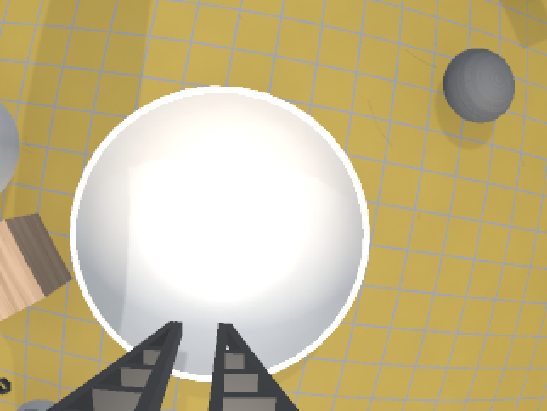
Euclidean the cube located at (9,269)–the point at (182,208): 0.097 meters
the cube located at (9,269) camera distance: 0.195 meters
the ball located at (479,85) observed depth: 0.218 meters
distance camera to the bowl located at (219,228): 0.244 meters
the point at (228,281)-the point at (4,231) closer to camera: The point at (4,231)
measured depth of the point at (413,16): 0.252 meters
